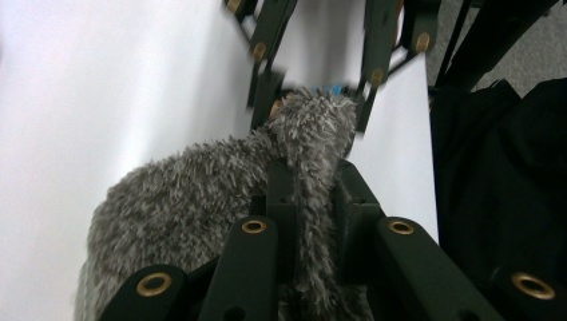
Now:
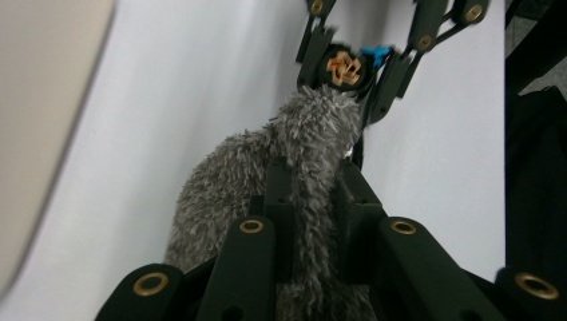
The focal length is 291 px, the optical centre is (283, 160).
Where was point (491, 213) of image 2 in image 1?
hidden
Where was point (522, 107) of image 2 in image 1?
[467, 110]
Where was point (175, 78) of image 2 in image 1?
[71, 138]
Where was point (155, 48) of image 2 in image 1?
[47, 107]
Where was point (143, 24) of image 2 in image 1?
[32, 82]
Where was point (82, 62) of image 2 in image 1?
out of view
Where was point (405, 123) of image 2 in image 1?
hidden
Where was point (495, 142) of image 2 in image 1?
[423, 165]
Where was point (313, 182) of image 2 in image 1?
moved
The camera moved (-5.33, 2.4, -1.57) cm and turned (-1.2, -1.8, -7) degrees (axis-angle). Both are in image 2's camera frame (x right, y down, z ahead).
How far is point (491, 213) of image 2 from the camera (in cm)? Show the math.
Match in image 1: hidden, so can't triangulate
Estimated depth ≈ 19.4 cm
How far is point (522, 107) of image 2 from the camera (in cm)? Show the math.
Match in image 1: (467, 110)
Lens distortion: small
Corrected for the turn = (467, 110) rotated by (1.2, 1.8, 7) degrees = (486, 127)
Shift in x = 486 - 522 = -36 px
Pixels from centre = 486 - 283 = 203 px
Depth = (focal length * move right - pixels from centre * move ahead) / shift = (291 * (-5.33) - 203 * (-1.57)) / (-36) = (-1551.03 - (-318.71)) / (-36) = -1232.32 / (-36) = 34.2 cm
